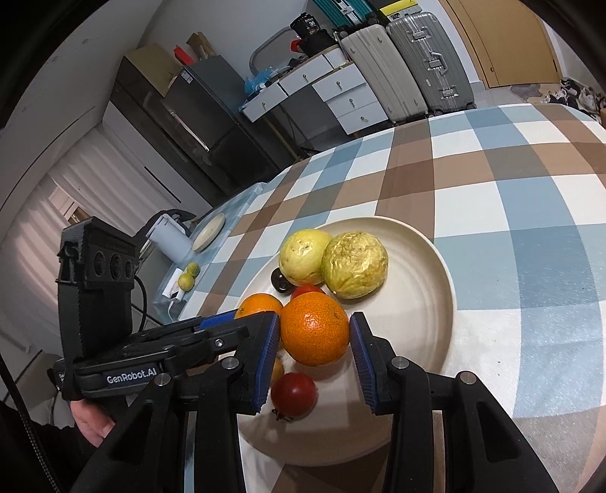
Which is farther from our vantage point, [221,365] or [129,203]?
[129,203]

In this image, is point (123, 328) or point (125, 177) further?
point (125, 177)

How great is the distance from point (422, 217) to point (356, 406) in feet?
0.541

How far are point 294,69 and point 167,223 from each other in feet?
4.388

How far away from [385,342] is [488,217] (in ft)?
0.476

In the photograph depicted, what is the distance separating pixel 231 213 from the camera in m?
0.922

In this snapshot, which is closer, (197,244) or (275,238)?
(275,238)

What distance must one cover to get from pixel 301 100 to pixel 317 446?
236.4 centimetres

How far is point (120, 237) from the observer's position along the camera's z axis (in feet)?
0.457

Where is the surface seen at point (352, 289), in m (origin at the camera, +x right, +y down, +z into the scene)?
(0.025, 0.018, 0.151)

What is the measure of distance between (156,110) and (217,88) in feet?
3.030

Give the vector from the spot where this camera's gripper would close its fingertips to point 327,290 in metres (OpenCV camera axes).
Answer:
(0.010, -0.012, 0.073)

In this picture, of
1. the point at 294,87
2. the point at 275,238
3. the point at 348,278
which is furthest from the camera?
the point at 294,87

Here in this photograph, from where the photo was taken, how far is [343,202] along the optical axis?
11.30 inches

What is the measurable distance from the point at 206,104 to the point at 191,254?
5.076 ft

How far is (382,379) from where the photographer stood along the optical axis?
0.070m

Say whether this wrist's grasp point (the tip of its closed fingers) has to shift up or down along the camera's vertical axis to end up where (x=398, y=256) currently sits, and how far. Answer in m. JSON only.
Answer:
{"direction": "up", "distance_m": 0.041}

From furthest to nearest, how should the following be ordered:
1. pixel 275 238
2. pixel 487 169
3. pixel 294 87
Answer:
pixel 294 87, pixel 275 238, pixel 487 169

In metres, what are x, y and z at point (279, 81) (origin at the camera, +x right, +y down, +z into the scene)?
(-0.255, -1.322, 1.318)

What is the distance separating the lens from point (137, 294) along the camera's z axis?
998mm

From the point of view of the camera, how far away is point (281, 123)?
1977 millimetres

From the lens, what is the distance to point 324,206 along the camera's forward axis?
1.016ft

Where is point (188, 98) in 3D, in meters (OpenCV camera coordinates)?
(-1.152, -1.495, 1.507)

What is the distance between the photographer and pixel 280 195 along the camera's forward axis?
1.438 ft

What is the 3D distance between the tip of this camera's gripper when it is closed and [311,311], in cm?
1.7

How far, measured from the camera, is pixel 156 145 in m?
2.138

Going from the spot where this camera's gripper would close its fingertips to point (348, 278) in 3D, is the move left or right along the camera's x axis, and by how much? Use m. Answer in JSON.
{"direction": "right", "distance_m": 0.021}
